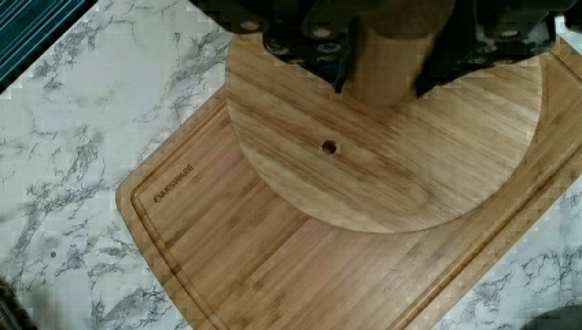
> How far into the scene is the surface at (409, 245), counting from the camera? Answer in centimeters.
Depth: 36.8 centimeters.
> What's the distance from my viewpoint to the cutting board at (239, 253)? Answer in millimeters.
390 millimeters from the camera.
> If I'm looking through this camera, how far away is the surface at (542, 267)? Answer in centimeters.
I'd estimate 36.3 centimeters.
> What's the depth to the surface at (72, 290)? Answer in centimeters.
Approximately 42.9 centimeters.
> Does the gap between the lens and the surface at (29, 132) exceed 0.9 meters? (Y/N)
N
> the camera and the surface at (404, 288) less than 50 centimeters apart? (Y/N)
Y
